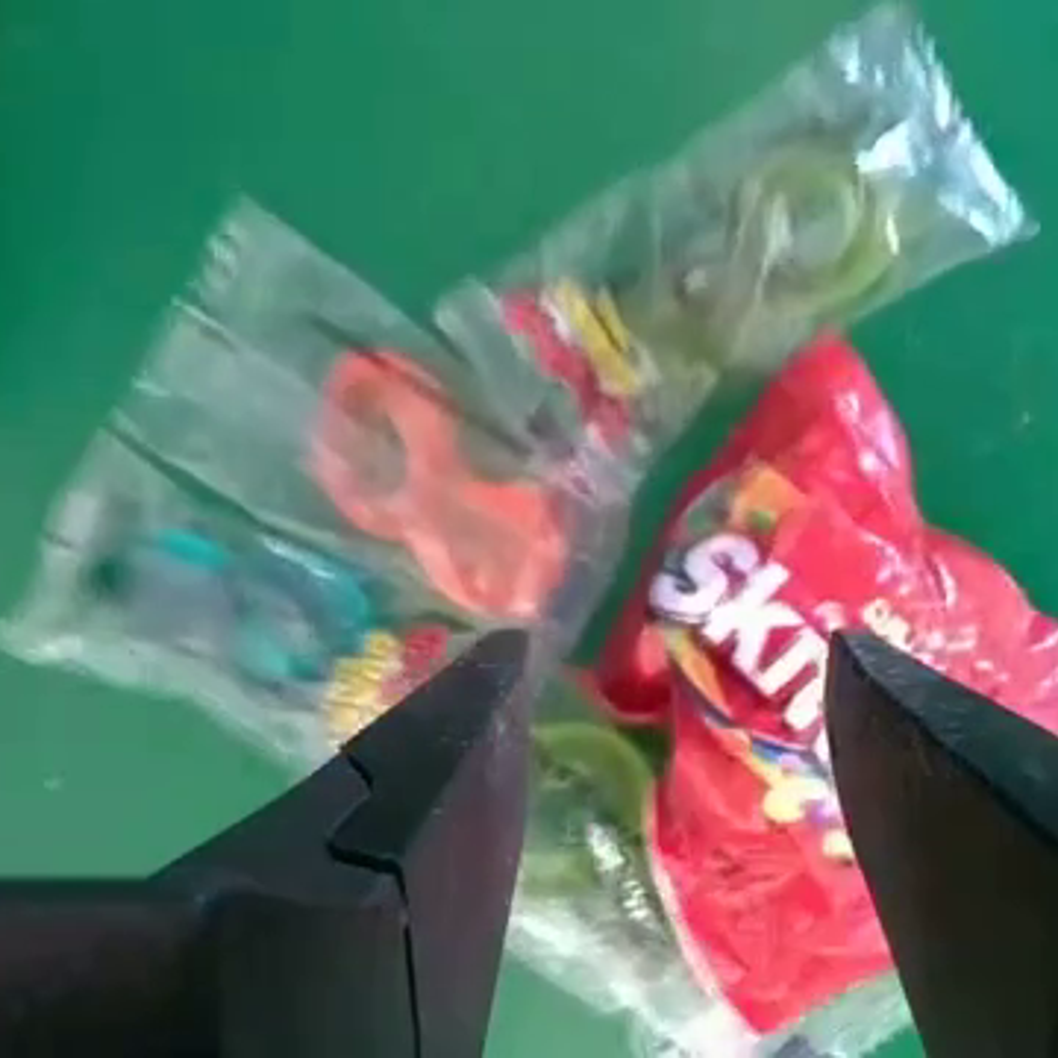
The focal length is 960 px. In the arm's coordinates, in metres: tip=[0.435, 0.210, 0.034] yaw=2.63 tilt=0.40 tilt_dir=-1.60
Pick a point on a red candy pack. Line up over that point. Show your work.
Red candy pack: pixel (750, 839)
Spot straight below the gripper: (718, 670)
Offset right in the picture ≈ 0.004 m
Offset up in the picture ≈ -0.022 m
Picture right, in the arm's axes = (cos(yaw), sin(yaw)) = (cos(2.63), sin(2.63)) = (-0.872, 0.490)
Picture up, in the arm's axes = (-sin(yaw), cos(yaw)) = (-0.490, -0.872)
Move = offset right × picture right + offset up × picture up = 0.004 × (-0.872, 0.490) + (-0.022) × (-0.490, -0.872) = (0.007, 0.021) m
Goal = tip + move = (0.435, 0.210) + (0.007, 0.021) = (0.442, 0.231) m
Distance to move = √(0.007² + 0.021²) = 0.022 m
Lined up before moving (within 0.02 m)? 0.022 ≥ 0.02, so no
